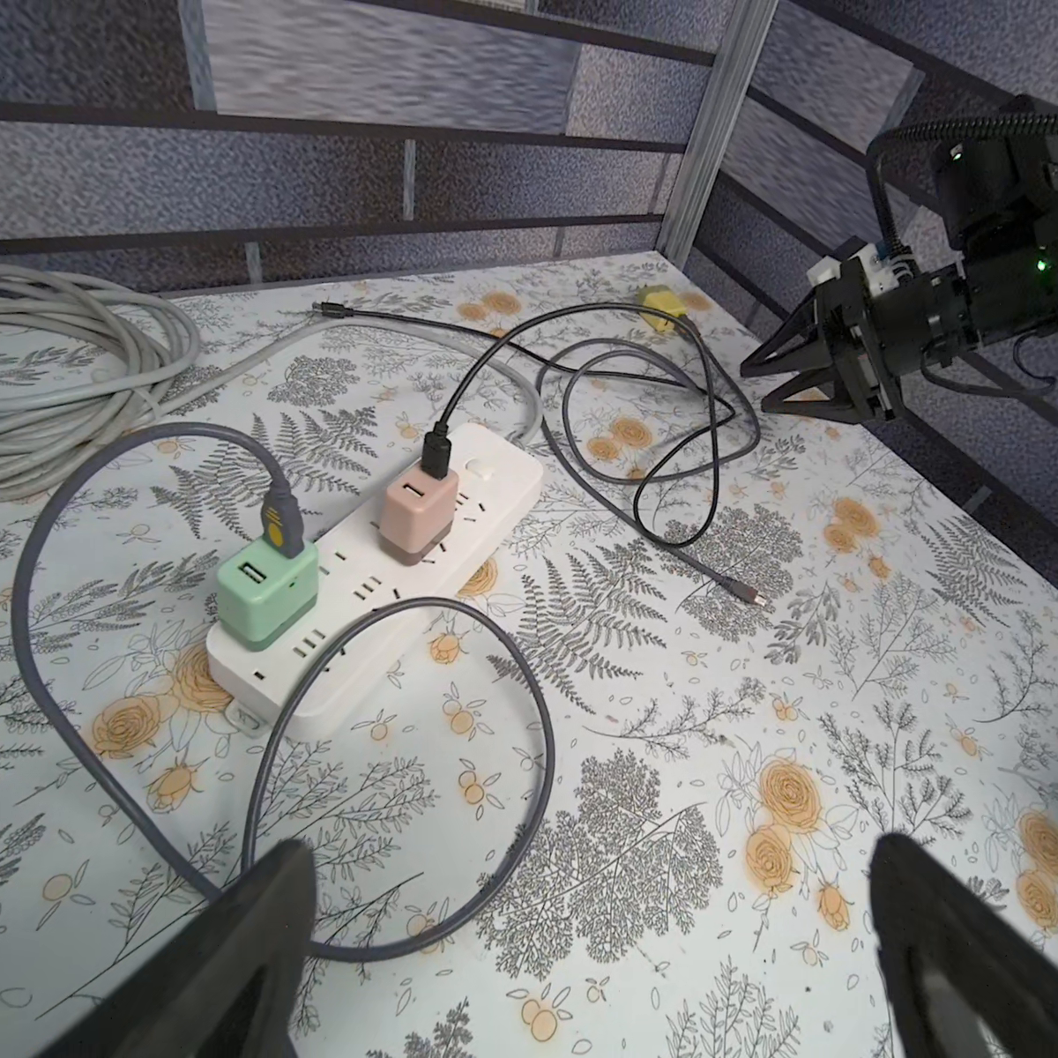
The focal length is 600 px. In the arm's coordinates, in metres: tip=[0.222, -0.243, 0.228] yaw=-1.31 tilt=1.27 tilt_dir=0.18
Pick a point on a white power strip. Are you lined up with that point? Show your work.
White power strip: at (367, 578)
Going straight down, the gripper lands at: (449, 1045)
Offset right in the picture ≈ -0.078 m
Offset up in the picture ≈ 0.185 m
Picture right, in the arm's axes = (cos(yaw), sin(yaw)) = (cos(-1.31), sin(-1.31)) = (0.258, -0.966)
Picture up, in the arm's axes = (-sin(yaw), cos(yaw)) = (0.966, 0.258)
Move = offset right · picture right + offset up · picture up = -0.078 · (0.258, -0.966) + 0.185 · (0.966, 0.258) = (0.159, 0.123) m
Goal = tip + move = (0.222, -0.243) + (0.159, 0.123) = (0.381, -0.120) m
Length of the move = √(0.159² + 0.123²) = 0.201 m
Lined up (within 0.02 m)? 0.201 ≥ 0.02, so no
